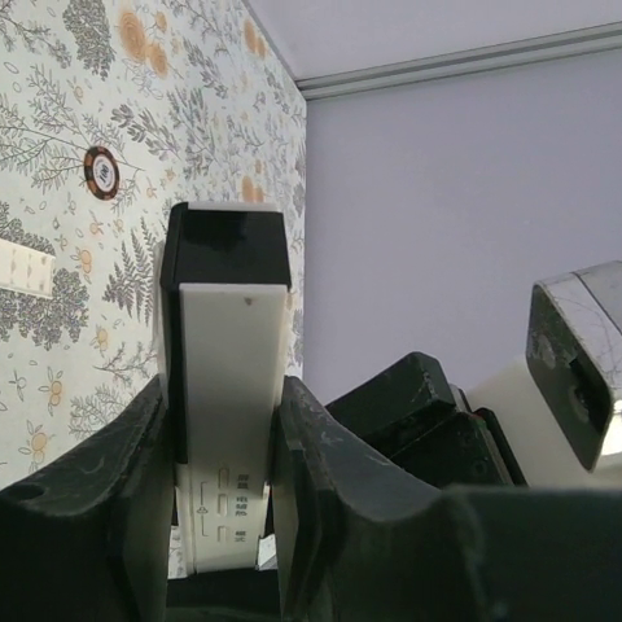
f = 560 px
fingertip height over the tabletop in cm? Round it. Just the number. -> 20
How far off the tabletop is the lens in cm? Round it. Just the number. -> 26
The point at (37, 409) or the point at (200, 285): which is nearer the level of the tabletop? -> point at (37, 409)
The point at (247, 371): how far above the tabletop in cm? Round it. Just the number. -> 22
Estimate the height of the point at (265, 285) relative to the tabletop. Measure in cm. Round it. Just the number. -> 23
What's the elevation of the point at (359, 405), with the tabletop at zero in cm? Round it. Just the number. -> 22
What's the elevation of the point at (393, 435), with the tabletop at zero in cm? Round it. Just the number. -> 23
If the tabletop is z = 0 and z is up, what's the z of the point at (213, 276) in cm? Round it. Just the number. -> 22
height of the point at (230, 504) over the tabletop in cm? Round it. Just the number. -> 20
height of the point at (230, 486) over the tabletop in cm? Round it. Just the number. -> 21
